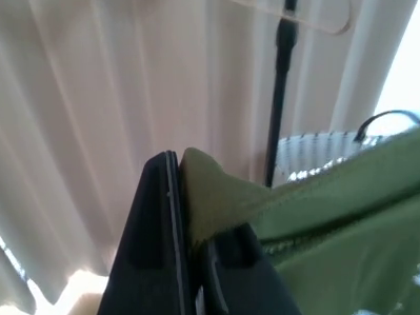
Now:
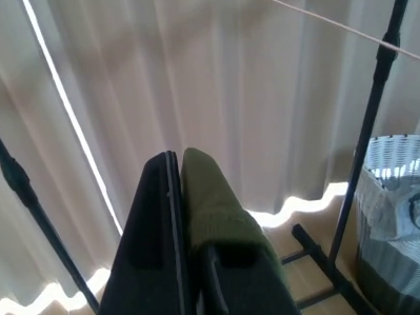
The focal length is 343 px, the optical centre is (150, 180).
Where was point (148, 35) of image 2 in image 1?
[14, 16]
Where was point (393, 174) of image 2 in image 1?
[309, 175]
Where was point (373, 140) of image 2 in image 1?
[285, 141]
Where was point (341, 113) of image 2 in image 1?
[255, 113]
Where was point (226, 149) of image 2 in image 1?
[132, 155]
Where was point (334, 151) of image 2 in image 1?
[254, 154]
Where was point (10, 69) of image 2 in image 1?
out of view
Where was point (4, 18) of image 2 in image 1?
out of view
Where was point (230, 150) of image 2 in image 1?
[136, 156]
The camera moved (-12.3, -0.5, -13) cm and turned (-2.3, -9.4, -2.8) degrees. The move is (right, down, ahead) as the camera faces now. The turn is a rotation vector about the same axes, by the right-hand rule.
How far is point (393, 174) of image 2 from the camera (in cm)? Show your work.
Same point in image 1: (309, 175)
Lens distortion: small
Without the rotation = (309, 175) rotated by (2.3, 9.4, 2.8) degrees = (384, 170)
Disparity in x = 384 - 393 = -9 px, too small to triangulate
Depth ≈ 95.4 cm
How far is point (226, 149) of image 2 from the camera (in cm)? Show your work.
Same point in image 1: (132, 155)
Lens distortion: small
Without the rotation = (132, 155) rotated by (2.3, 9.4, 2.8) degrees = (190, 141)
Disparity in x = 190 - 226 = -36 px
Pixels from centre = 190 - 150 = 40 px
Depth = (focal length · move right - pixels from centre · move ahead) / disparity = (343 · (-12.3) - 40 · (-13)) / (-36) = (-4218.9 - (-520)) / (-36) = -3698.9 / (-36) = 102.7 cm
